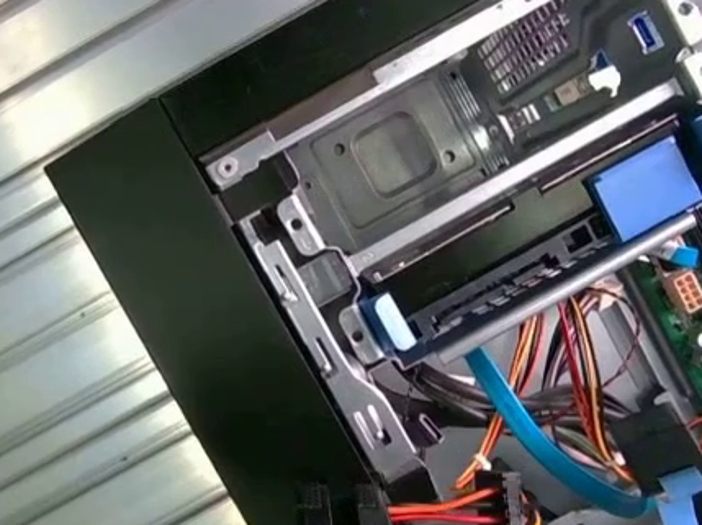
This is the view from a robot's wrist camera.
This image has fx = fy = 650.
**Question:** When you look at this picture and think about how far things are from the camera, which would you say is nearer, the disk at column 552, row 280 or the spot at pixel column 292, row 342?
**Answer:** the spot at pixel column 292, row 342

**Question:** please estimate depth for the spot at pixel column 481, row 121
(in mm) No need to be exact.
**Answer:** 340 mm

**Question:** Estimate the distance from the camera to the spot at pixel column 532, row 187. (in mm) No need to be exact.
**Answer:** 191 mm

